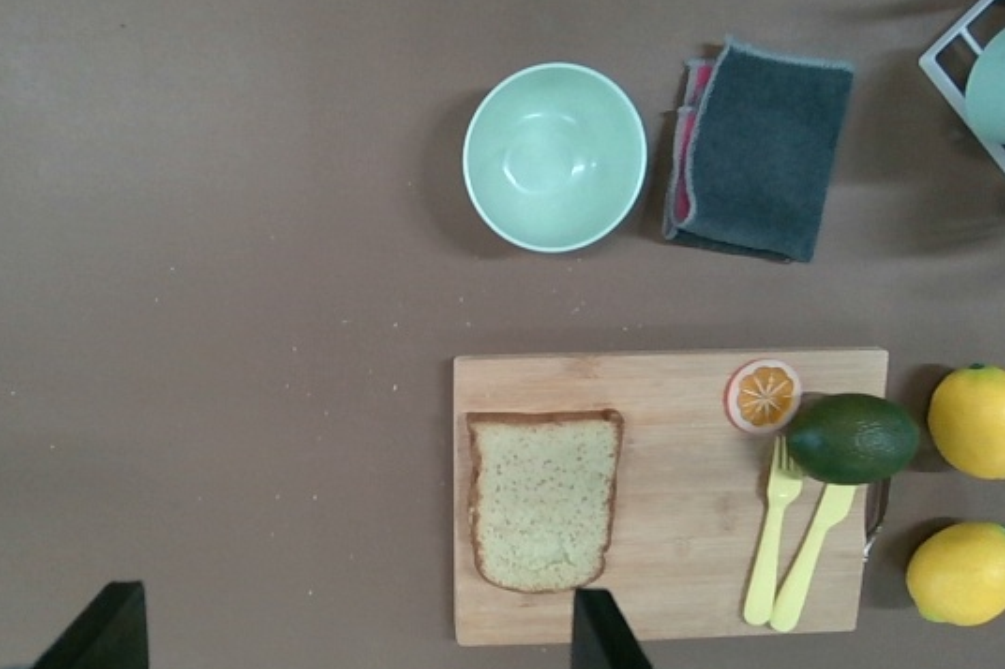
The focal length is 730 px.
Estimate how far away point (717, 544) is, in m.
0.572
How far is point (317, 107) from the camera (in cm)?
51.3
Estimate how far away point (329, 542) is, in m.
0.579
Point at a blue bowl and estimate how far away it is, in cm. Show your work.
Pixel: (555, 139)
Edge pixels: (555, 62), (555, 252)
Size in pixels = 252 - 62 = 190 px
Actual size ≈ 12.1 cm
Depth = focal length × actual size / size in pixels = 730 × 12.1 / 190 = 46.5 cm
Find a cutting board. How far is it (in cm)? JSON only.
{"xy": [690, 469], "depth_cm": 55.8}
